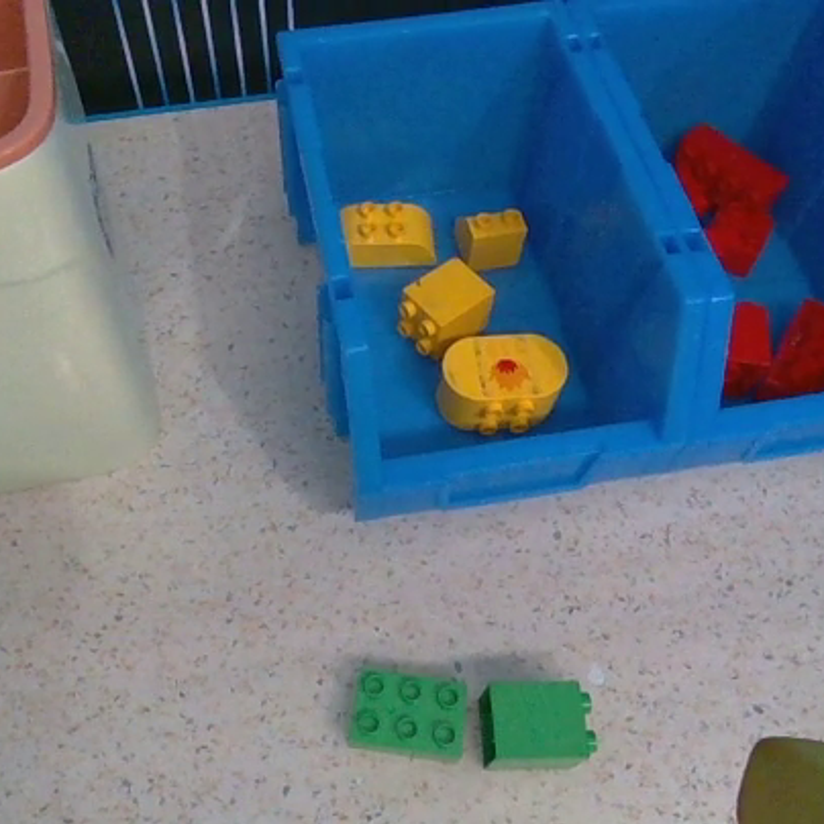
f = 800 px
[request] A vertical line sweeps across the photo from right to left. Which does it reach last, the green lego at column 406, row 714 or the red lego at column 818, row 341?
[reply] The green lego
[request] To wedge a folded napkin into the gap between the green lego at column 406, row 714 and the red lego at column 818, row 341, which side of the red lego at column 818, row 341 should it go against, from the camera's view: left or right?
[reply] Left
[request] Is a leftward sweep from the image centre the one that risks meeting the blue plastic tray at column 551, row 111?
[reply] No
